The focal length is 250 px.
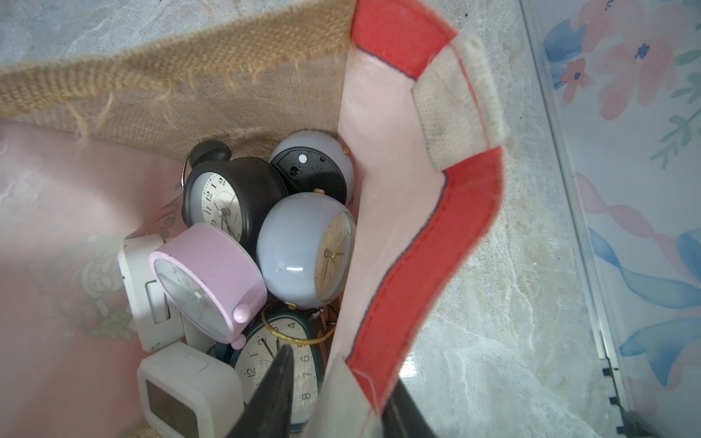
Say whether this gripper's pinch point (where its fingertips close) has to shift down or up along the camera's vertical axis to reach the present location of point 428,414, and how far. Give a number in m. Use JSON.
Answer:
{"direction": "down", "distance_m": 0.163}

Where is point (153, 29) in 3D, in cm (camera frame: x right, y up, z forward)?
(-27.4, 26.3, 36.4)

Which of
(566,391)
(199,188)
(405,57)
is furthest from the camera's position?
(566,391)

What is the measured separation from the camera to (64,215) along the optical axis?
0.163 metres

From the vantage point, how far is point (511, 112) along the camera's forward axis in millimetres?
317

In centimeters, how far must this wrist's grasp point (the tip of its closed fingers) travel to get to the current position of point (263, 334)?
12.7

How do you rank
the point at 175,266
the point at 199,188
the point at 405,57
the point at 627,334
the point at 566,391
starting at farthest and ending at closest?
the point at 627,334, the point at 566,391, the point at 199,188, the point at 175,266, the point at 405,57

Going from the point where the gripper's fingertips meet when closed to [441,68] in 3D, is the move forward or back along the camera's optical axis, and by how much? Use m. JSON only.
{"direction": "back", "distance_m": 0.023}

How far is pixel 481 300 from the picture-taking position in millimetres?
297

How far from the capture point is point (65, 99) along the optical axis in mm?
101

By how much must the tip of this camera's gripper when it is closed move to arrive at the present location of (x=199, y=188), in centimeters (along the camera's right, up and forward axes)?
(-10.1, 7.1, 8.2)

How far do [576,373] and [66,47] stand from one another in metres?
0.803

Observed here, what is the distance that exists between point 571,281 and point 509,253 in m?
0.076

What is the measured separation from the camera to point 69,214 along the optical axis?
0.166 meters

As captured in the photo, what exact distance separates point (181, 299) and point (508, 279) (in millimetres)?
341

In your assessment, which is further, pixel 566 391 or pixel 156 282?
pixel 566 391

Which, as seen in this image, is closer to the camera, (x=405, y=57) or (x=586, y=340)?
(x=405, y=57)

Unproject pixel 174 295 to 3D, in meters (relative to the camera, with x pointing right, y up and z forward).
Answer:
(-0.118, -0.052, 0.177)

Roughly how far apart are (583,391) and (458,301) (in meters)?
0.164

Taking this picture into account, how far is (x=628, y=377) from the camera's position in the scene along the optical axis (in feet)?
0.979

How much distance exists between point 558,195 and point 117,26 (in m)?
0.657

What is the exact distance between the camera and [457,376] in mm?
290

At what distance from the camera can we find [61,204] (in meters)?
0.156

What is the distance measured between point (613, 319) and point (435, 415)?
0.255 meters

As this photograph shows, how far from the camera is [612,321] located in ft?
1.014

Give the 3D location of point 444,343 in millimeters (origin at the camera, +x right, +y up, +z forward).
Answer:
(127, -139, 294)

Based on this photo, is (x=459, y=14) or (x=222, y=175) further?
(x=459, y=14)
